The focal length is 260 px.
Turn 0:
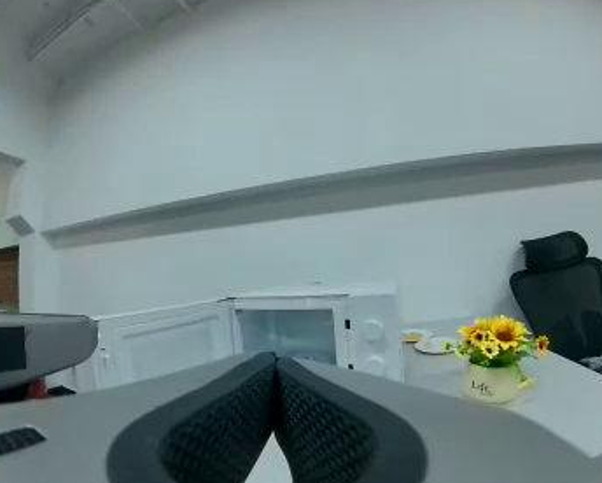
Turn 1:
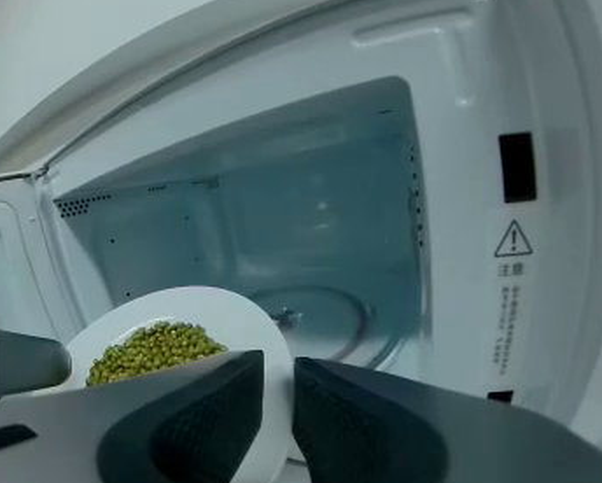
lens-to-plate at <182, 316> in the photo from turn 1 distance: 14.6 cm.
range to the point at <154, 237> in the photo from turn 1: 30.7 cm.
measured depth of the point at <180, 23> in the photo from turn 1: 58.6 cm.
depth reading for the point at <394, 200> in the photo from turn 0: 124.1 cm.
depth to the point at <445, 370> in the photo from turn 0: 62.8 cm.
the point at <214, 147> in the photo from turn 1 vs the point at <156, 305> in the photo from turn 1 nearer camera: The point at <214, 147> in the photo from turn 1.
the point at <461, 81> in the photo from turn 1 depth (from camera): 7.0 cm.
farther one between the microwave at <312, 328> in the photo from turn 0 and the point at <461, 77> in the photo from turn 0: The point at <461, 77> in the photo from turn 0.
